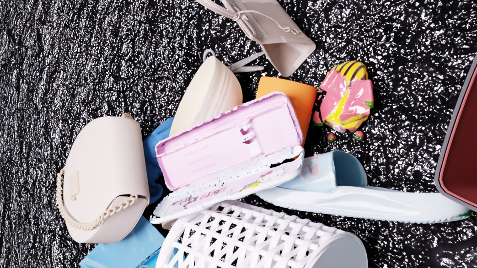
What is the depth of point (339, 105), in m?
0.503
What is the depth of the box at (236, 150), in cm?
51.0
